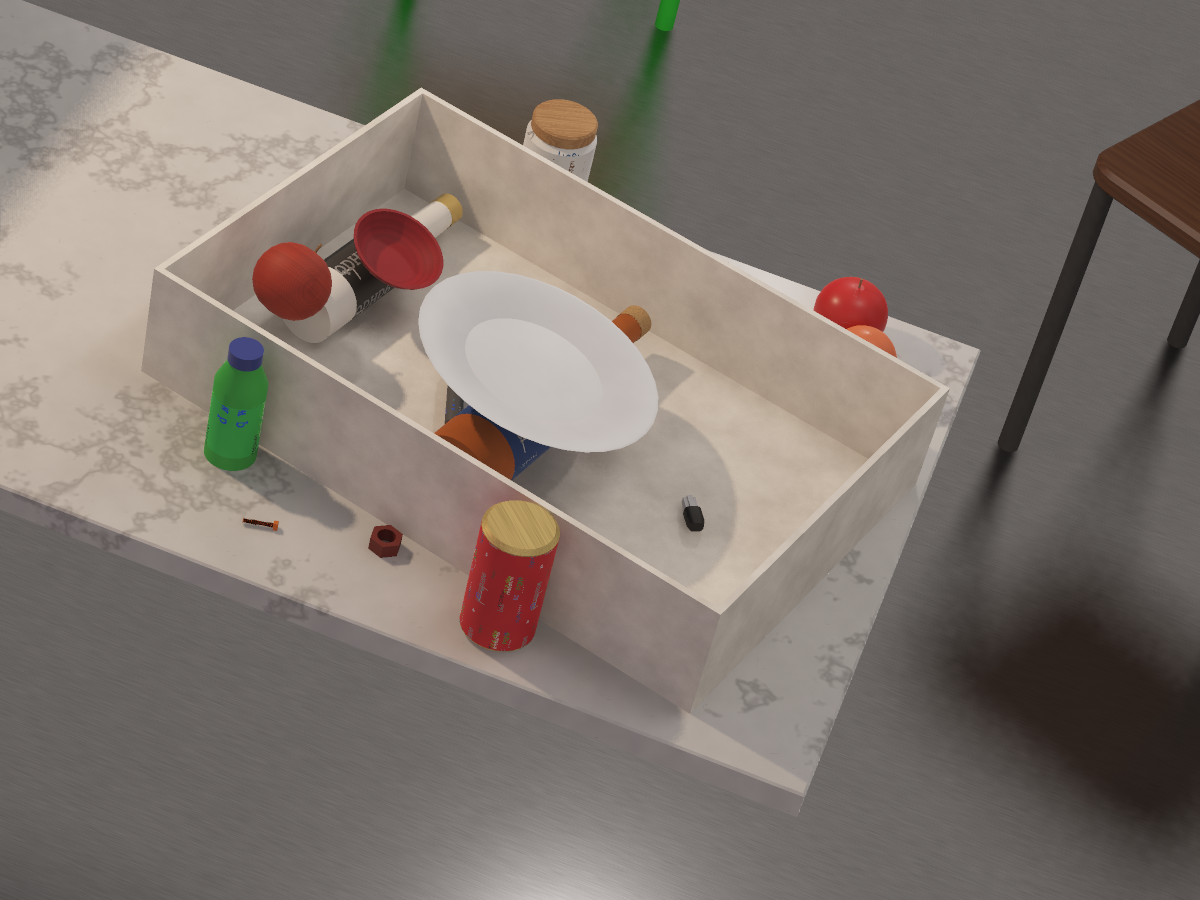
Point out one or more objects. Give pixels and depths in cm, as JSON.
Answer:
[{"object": "can", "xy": [509, 575], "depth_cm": 258.3}, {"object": "nut", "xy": [388, 536], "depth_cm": 271.7}]

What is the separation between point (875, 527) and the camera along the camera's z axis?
285.7 centimetres

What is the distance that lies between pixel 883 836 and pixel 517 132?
51.04 inches

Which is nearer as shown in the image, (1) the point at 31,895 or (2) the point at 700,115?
(1) the point at 31,895

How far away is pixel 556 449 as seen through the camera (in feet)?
9.34

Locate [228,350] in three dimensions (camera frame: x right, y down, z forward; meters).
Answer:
(-0.319, -0.085, 2.685)

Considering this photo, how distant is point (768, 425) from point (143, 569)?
0.97 m

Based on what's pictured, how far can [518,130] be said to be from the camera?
437.1 cm

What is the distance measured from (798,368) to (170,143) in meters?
0.67

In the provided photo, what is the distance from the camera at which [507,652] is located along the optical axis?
2649 mm

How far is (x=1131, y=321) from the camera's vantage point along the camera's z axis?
4318mm

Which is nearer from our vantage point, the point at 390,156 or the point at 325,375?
the point at 325,375

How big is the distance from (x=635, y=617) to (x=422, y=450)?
0.765 feet

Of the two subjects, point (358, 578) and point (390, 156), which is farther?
point (390, 156)

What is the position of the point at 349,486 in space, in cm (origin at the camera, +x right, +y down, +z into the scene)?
(-21.9, 3.2, 273.9)

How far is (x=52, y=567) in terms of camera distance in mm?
3576

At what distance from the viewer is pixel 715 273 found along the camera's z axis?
2.92 metres

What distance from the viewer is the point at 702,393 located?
294.5cm
